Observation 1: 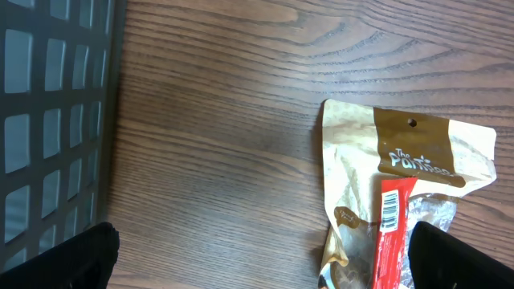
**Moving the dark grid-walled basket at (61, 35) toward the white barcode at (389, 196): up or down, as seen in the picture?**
Down.

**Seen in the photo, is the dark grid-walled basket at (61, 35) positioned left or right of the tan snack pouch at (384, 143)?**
Left.

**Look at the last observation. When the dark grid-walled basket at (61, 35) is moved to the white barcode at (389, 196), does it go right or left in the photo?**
Right.

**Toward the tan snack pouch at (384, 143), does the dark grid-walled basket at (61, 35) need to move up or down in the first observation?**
Down.

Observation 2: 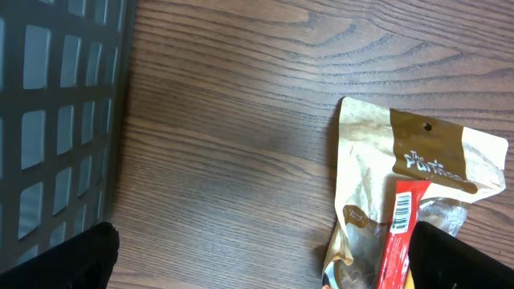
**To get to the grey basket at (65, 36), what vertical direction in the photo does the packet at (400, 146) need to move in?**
Up.

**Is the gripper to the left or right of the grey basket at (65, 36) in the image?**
Right.

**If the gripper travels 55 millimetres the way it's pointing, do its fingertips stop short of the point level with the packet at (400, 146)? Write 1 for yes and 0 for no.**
1

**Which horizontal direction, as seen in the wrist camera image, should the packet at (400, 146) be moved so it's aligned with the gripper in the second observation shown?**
Left.

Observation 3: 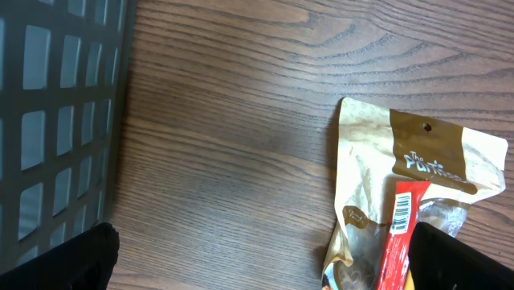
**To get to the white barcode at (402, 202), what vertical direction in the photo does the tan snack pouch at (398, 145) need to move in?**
Down.

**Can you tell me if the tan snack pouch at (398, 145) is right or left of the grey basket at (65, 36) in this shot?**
Right.

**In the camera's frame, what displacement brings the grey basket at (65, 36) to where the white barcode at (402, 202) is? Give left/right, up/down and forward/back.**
205 millimetres right, then 97 millimetres down, then 67 millimetres forward.

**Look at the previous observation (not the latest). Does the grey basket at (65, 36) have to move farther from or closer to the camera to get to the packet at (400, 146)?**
Farther.

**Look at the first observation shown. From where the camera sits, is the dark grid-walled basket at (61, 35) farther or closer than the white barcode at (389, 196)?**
Closer.

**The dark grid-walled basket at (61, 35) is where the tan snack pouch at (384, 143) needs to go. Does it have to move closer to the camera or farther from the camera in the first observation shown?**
Closer.

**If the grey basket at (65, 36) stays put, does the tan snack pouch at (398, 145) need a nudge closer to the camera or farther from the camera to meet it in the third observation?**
Closer.

